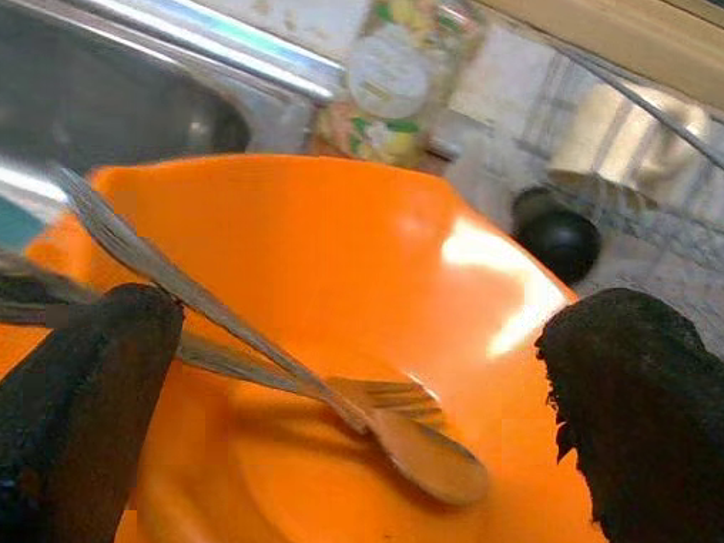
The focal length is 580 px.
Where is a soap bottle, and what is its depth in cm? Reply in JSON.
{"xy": [422, 30], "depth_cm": 37.0}
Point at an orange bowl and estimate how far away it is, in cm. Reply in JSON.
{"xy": [358, 262], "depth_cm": 23.0}
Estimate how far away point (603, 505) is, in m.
0.081
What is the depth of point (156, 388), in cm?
9.4
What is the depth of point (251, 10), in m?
0.507
